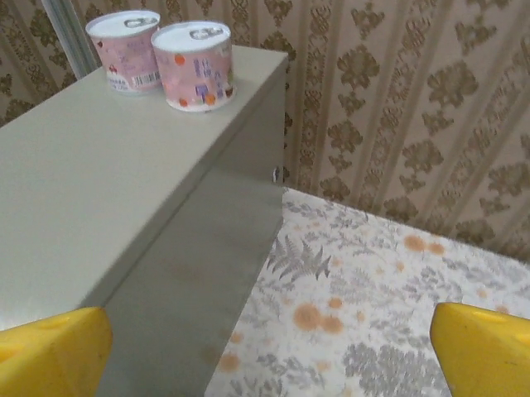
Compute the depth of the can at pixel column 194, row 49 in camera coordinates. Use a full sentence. The depth of the can at pixel column 194, row 49 is 0.283 metres.
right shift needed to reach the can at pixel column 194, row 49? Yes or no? no
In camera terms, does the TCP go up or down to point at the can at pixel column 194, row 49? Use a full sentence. In image space, the end effector points at the can at pixel column 194, row 49 after moving up.
